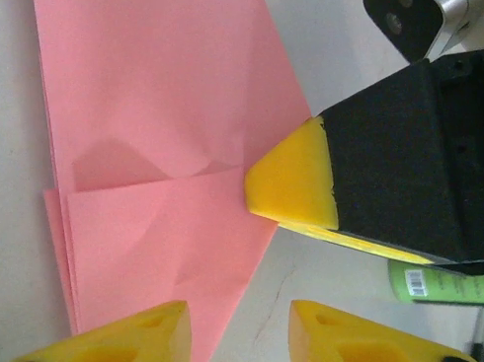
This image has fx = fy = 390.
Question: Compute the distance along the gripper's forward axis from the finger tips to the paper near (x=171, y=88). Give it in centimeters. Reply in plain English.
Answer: 7.9 cm from the fingertips.

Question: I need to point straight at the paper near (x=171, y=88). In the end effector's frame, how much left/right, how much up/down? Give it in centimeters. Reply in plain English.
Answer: It's 2.5 cm left and 3.8 cm up in the gripper's frame.

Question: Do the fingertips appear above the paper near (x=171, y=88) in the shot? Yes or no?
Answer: No.

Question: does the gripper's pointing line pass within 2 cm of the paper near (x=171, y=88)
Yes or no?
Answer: no

